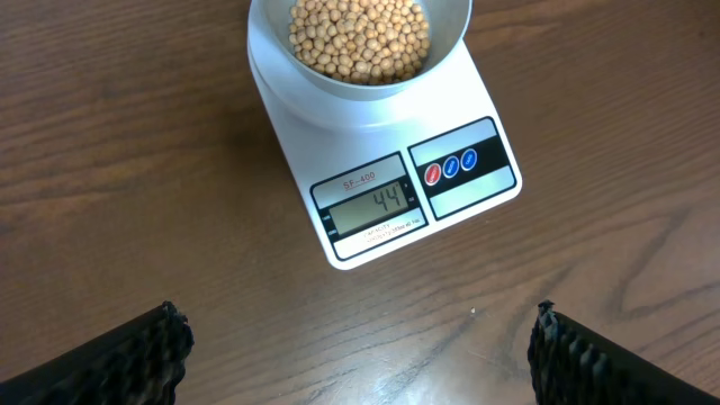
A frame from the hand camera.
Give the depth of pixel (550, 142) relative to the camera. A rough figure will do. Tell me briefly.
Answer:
In camera coordinates, pixel (550, 142) has a depth of 29 centimetres.
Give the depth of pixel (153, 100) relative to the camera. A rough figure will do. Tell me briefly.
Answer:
In camera coordinates, pixel (153, 100) has a depth of 26 centimetres.
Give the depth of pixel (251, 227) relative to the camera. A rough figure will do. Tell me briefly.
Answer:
In camera coordinates, pixel (251, 227) has a depth of 26 centimetres.
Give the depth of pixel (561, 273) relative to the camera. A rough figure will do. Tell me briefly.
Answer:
In camera coordinates, pixel (561, 273) has a depth of 27 centimetres.
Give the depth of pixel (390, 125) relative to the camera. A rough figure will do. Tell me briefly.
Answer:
In camera coordinates, pixel (390, 125) has a depth of 25 centimetres.
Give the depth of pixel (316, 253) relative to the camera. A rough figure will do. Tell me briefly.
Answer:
In camera coordinates, pixel (316, 253) has a depth of 26 centimetres.
